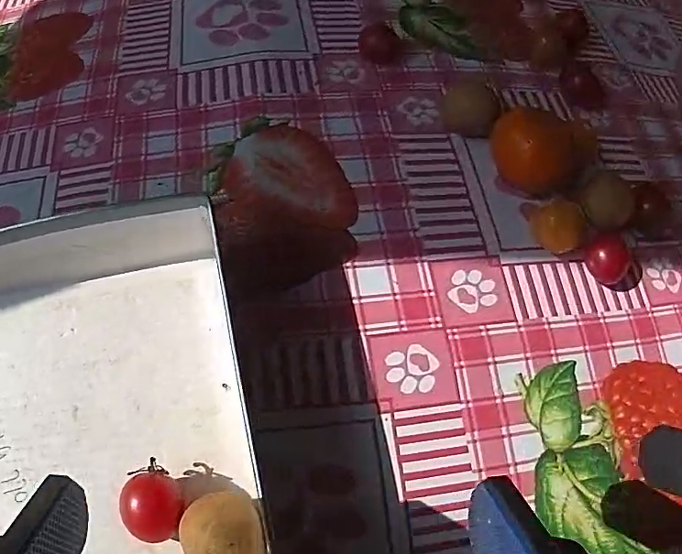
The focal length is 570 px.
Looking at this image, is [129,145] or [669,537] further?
[129,145]

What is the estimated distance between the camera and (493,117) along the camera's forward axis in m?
0.238

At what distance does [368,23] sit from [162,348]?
0.205 m

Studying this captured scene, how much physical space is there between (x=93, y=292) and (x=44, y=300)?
0.81 inches

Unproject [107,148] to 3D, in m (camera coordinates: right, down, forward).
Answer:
(-0.104, -0.060, 0.236)

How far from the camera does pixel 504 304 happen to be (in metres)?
0.214

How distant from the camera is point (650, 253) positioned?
234mm

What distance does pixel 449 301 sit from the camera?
213 millimetres

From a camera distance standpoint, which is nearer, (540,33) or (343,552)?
(343,552)

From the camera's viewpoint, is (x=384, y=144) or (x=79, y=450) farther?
(x=384, y=144)

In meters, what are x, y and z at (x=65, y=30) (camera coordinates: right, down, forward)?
(-0.152, -0.146, 0.276)

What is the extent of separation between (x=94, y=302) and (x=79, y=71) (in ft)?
0.462

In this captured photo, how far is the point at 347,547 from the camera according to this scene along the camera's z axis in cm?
16.9

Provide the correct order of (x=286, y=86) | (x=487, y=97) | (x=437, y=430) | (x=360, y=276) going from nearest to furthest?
(x=437, y=430)
(x=360, y=276)
(x=487, y=97)
(x=286, y=86)

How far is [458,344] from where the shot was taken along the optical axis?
205 millimetres

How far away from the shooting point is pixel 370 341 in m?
0.203

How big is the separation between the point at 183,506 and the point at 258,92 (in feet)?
0.607

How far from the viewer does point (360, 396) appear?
0.636ft

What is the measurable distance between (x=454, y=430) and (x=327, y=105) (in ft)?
0.505

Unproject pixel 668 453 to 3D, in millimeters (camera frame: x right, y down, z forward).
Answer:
(99, 49, 142)

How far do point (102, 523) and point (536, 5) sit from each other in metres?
0.357

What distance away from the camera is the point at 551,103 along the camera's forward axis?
27.0 centimetres

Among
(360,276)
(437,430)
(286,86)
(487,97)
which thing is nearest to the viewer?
(437,430)
